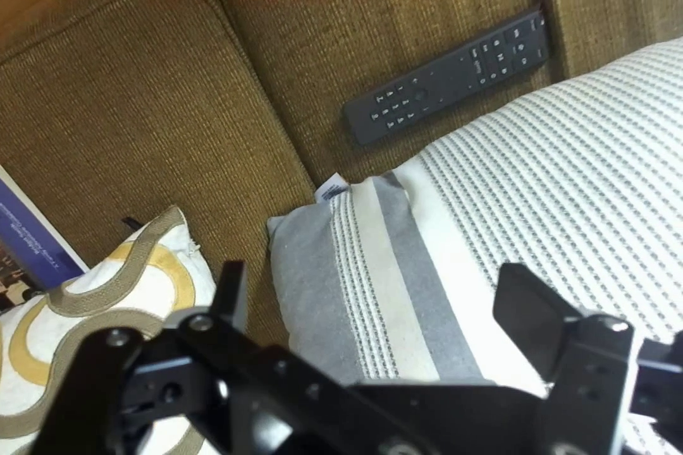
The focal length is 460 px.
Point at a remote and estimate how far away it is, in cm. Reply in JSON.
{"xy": [446, 83], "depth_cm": 40.2}
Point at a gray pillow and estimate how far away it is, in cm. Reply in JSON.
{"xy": [506, 215], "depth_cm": 31.7}
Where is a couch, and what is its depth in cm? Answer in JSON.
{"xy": [145, 120], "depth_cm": 43.9}
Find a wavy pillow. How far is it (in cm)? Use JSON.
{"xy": [19, 354], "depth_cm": 42.1}
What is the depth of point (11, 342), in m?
0.43
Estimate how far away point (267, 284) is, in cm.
50.7
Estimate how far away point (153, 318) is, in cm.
43.0
